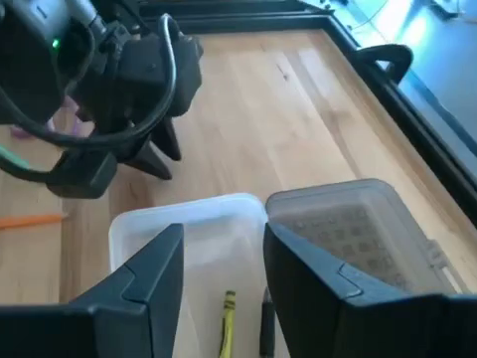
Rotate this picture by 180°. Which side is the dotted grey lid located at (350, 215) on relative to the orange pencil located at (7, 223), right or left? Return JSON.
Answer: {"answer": "left"}
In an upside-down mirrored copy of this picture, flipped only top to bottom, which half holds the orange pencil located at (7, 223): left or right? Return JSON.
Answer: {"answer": "left"}
